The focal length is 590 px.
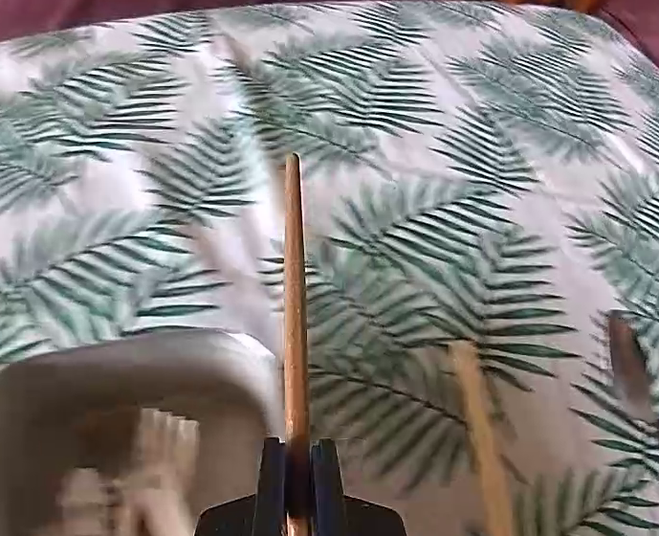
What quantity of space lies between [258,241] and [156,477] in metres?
0.157

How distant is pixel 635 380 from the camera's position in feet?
0.995

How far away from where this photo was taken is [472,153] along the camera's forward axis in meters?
0.421

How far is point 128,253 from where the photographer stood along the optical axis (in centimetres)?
32.6

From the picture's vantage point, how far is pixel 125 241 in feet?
1.087

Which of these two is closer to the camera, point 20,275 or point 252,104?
point 20,275

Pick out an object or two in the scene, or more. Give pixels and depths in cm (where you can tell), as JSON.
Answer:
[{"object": "brown chopstick", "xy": [293, 329]}, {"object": "grey utensil bin", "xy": [119, 364], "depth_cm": 22.8}, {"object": "palm-leaf cloth", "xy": [492, 140], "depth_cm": 43.4}]

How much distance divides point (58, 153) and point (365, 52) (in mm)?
279

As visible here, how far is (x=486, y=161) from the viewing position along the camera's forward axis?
41.7 cm

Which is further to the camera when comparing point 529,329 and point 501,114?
point 501,114

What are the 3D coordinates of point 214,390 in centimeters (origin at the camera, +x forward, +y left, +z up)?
(24.9, 5.0, -5.3)

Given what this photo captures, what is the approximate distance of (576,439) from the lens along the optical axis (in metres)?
0.276

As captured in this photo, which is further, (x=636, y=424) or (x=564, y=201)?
(x=564, y=201)

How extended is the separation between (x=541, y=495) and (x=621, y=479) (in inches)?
1.95

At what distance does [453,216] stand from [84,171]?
0.246 m

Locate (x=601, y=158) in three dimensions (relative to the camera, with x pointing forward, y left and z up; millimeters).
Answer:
(443, -223, 92)

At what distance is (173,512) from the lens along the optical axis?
0.687 ft

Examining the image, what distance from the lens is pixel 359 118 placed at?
43.4 centimetres
